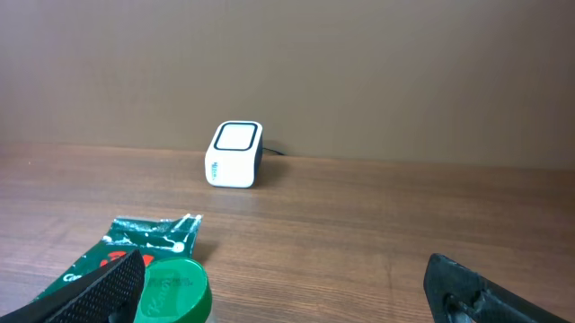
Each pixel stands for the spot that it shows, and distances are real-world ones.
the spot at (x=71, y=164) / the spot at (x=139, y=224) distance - 377mm
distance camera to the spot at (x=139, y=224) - 385mm
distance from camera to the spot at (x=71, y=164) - 632mm
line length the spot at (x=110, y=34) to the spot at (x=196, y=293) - 643mm
